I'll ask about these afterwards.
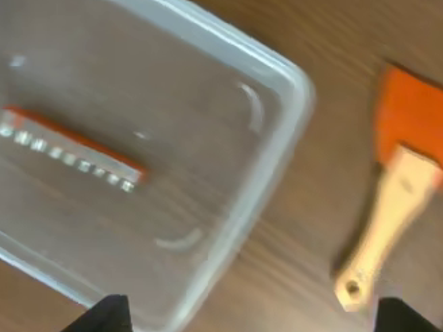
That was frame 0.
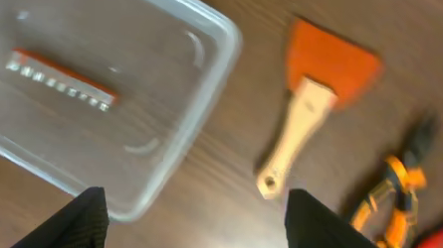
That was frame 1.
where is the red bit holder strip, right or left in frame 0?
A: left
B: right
A: left
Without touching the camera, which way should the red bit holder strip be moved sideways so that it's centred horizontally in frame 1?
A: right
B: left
A: right
